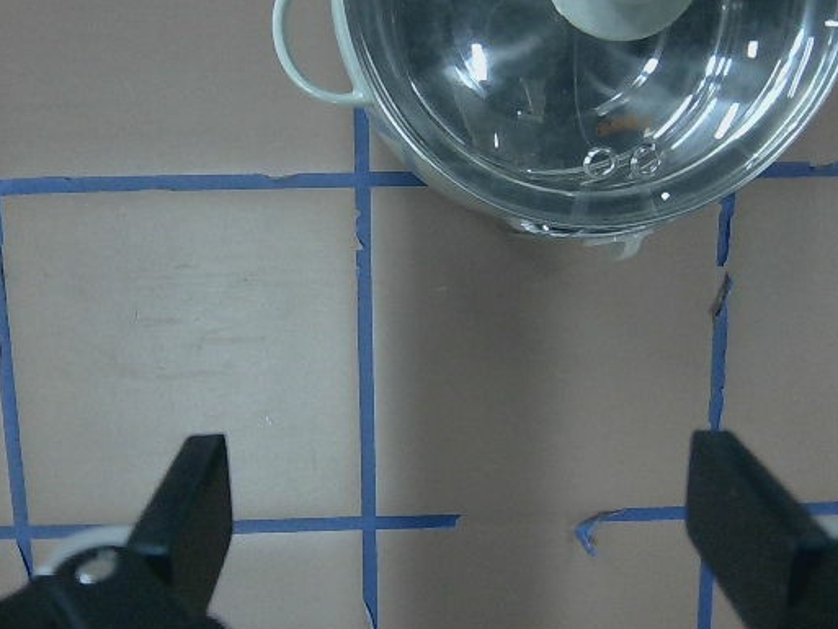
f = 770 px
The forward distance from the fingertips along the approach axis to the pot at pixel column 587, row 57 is 0.290 metres.
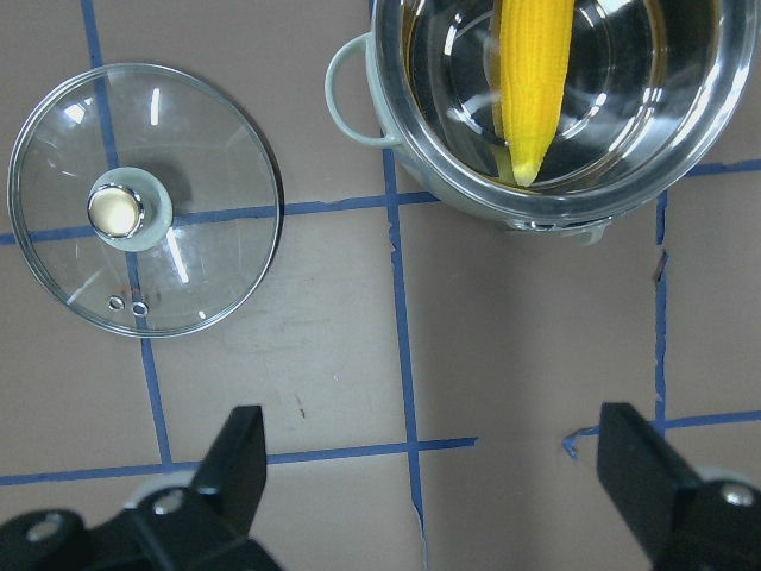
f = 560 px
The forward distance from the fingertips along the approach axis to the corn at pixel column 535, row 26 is 0.253 metres.
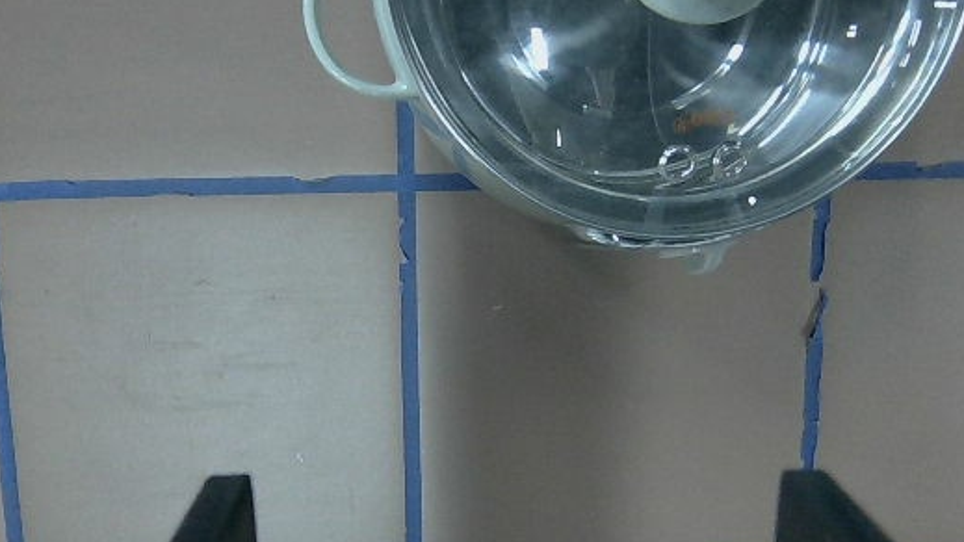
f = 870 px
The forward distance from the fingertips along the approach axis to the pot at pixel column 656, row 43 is 0.290 metres.
